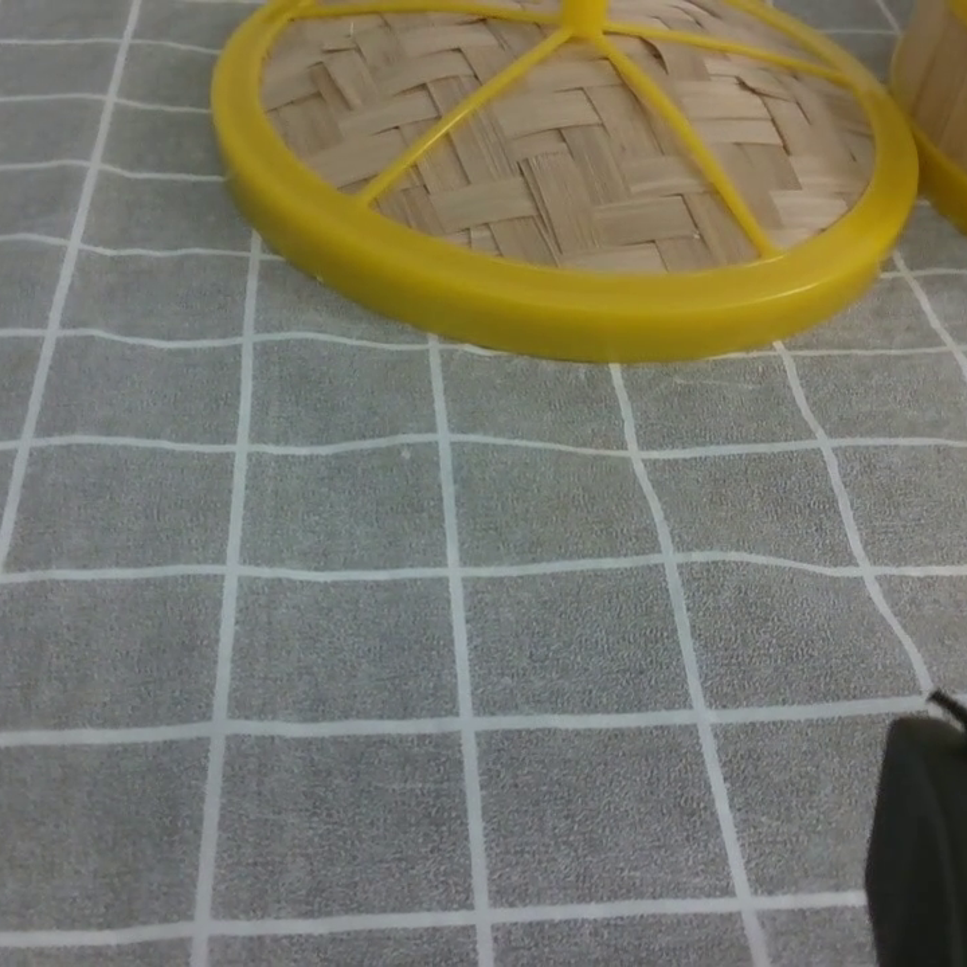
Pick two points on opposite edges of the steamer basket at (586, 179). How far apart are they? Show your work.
Physical size ≈ 20.0 cm
Edge pixels: (230, 180), (916, 180)
Size in pixels = 916 - 230 = 686 px
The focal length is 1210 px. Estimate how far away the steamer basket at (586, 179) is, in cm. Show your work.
Distance = focal length × physical size / size in pixels = 1210 × 20.0 / 686 = 35.3 cm
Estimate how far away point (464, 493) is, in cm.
27.4
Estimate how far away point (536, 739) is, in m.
0.230
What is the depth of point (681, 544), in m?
0.271
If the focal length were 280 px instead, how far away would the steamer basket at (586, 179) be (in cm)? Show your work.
Distance = focal length × physical size / size in pixels = 280 × 20.0 / 686 = 8.2 cm
